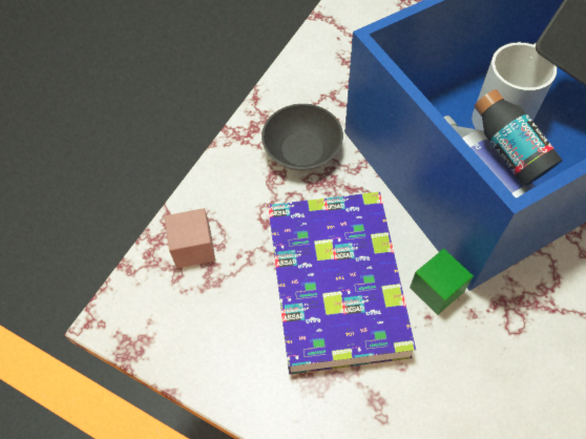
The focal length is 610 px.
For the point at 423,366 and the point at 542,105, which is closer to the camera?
the point at 423,366

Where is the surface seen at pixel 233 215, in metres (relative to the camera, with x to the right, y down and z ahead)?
(-0.071, -0.004, 0.733)

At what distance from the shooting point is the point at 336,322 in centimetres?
63.0

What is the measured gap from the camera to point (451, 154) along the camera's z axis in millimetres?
580

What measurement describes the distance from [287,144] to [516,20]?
33.0cm

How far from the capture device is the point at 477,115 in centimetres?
77.2

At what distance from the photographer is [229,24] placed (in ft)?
6.013

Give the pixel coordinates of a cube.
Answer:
[440, 281]

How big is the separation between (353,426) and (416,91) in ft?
1.115

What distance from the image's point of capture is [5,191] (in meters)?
1.551

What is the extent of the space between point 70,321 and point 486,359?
3.352 feet

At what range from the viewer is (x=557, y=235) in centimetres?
69.2

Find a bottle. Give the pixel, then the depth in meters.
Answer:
(516, 138), 0.638 meters

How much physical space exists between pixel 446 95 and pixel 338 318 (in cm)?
36.3

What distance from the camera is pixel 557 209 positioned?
1.958 ft

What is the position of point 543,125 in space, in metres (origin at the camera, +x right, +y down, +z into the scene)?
(0.324, -0.121, 0.787)

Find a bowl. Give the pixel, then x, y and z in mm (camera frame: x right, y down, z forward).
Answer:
[301,137], at (12, -106, 785)

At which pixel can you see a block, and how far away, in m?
(189, 237), 0.667 m

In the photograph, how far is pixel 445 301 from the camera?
63.4cm
